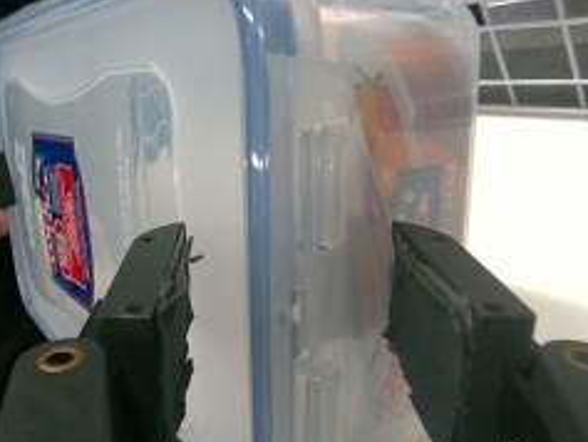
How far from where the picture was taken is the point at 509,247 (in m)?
0.424

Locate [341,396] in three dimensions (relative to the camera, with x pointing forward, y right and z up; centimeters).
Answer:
(11.0, 0.9, -3.6)

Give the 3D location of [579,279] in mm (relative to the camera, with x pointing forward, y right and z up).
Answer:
(381, 191, -40)

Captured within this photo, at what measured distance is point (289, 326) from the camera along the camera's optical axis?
3.64 inches

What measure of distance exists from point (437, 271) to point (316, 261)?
0.80 inches

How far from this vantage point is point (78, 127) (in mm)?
179

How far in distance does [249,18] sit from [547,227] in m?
0.391

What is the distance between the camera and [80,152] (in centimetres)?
18.2

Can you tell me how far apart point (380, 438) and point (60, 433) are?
0.314ft

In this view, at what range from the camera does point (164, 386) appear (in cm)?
7.3

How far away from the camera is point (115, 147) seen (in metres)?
0.161

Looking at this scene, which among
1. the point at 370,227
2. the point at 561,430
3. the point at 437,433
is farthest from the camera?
the point at 370,227

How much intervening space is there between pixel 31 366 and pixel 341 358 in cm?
6.0

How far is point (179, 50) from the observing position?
0.105m

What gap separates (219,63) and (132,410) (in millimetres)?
58

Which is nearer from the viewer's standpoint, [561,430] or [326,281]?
[561,430]

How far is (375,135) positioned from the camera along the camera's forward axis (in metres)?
0.106

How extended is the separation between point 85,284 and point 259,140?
0.140m

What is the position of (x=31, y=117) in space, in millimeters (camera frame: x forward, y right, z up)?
(212, -108, 42)

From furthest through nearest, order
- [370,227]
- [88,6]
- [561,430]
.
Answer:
[88,6] > [370,227] > [561,430]

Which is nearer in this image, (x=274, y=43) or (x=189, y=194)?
(x=274, y=43)

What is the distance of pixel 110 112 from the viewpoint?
15.8 cm
